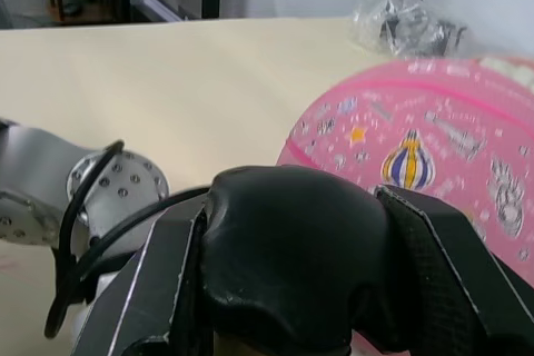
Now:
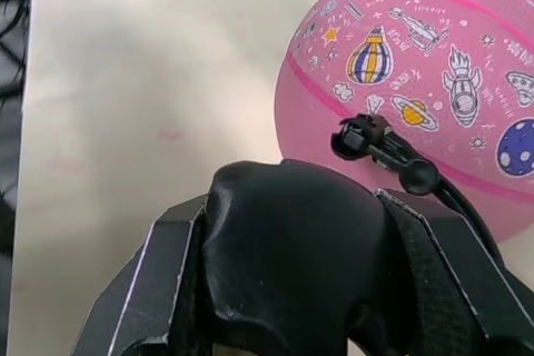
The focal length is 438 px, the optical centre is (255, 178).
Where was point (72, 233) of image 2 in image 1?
[11, 352]
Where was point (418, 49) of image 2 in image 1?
[460, 157]
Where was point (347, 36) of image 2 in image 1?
[378, 137]
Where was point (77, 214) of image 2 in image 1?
[16, 326]
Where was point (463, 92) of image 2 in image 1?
[508, 203]
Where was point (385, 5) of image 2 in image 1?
[416, 109]
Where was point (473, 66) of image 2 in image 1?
[514, 176]
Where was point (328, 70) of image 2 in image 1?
[359, 172]
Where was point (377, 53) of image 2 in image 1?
[416, 159]
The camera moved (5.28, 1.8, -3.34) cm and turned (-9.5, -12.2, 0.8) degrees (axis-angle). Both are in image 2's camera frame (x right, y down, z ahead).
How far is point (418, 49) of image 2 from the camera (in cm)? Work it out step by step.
Same point in image 1: (460, 157)
Lens distortion: small
Corrected for the turn = (460, 157) rotated by (9.5, 12.2, -0.8) degrees = (595, 70)
Shift in x = 595 - 418 = 177 px
Pixels from centre = 595 - 255 = 340 px
Depth = (focal length * move right - pixels from centre * move ahead) / shift = (438 * 5.28 - 340 * (-3.34)) / 177 = (2312.64 - (-1135.6)) / 177 = 3448.24 / 177 = 19.5 cm
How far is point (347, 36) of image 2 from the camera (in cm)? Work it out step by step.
Same point in image 1: (378, 137)
Lens distortion: small
Corrected for the turn = (378, 137) rotated by (9.5, 12.2, -0.8) degrees = (492, 52)
Shift in x = 492 - 347 = 145 px
Pixels from centre = 492 - 255 = 237 px
Depth = (focal length * move right - pixels from centre * move ahead) / shift = (438 * 5.28 - 237 * (-3.34)) / 145 = (2312.64 - (-791.58)) / 145 = 3104.22 / 145 = 21.4 cm
